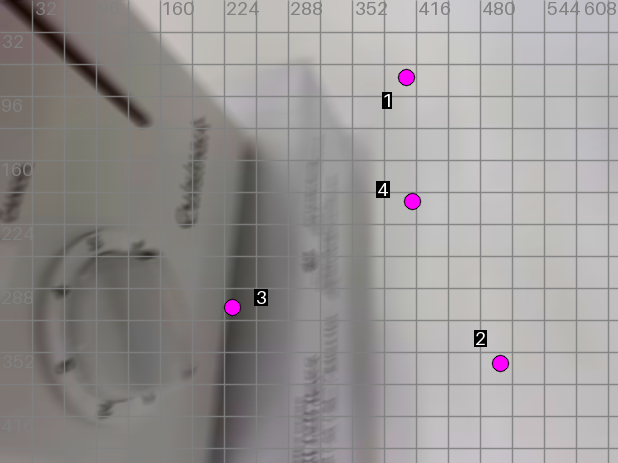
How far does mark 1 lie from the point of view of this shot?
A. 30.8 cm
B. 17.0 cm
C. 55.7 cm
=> A
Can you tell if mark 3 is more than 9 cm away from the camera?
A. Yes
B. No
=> A
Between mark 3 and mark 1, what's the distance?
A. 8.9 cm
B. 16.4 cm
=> B
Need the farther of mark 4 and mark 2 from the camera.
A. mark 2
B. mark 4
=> B
